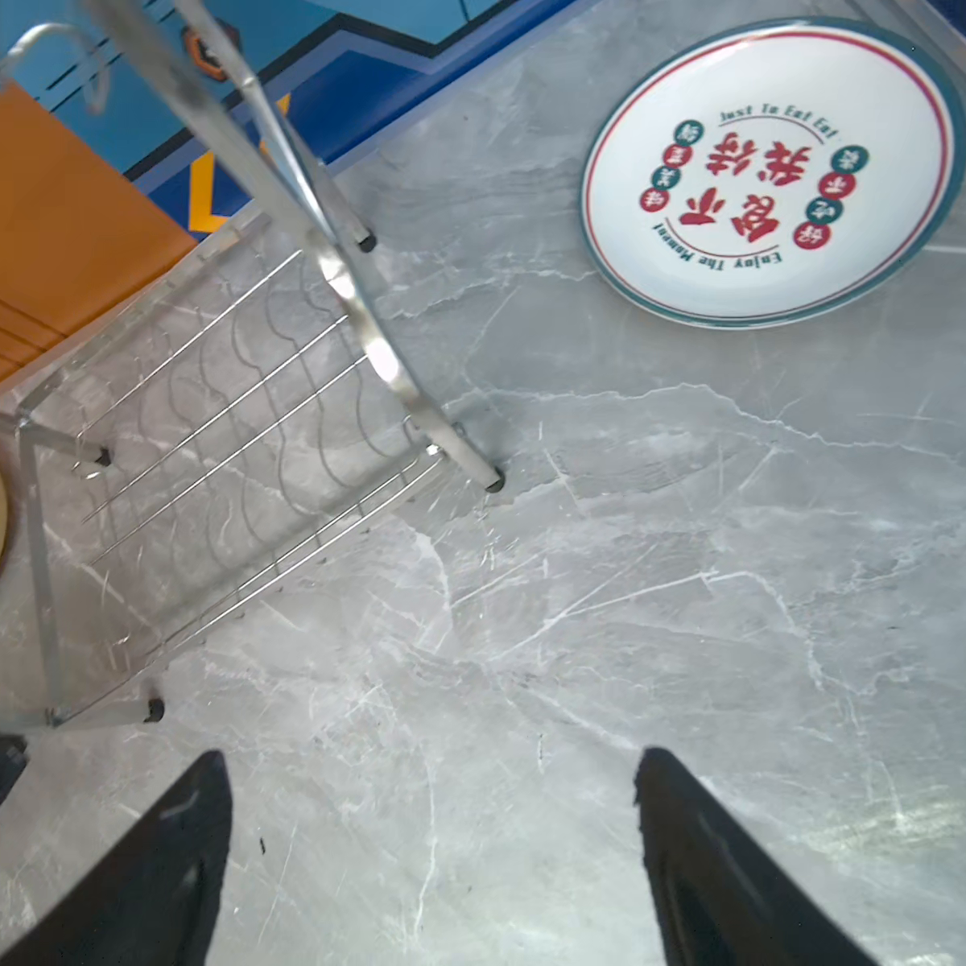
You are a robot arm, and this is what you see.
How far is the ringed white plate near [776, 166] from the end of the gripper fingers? 0.393 m.
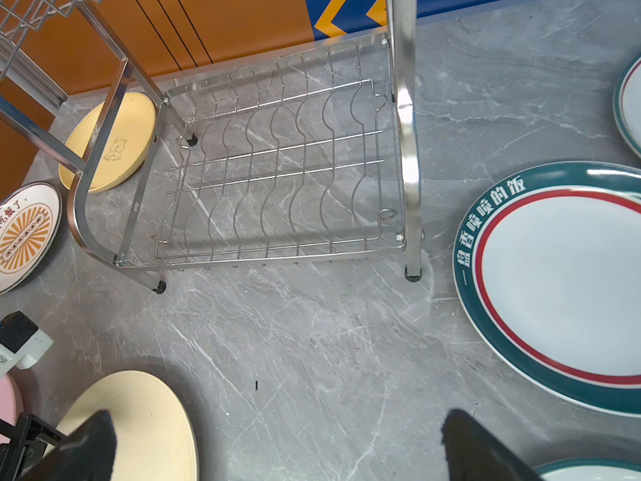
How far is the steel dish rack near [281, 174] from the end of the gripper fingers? 0.376 m.
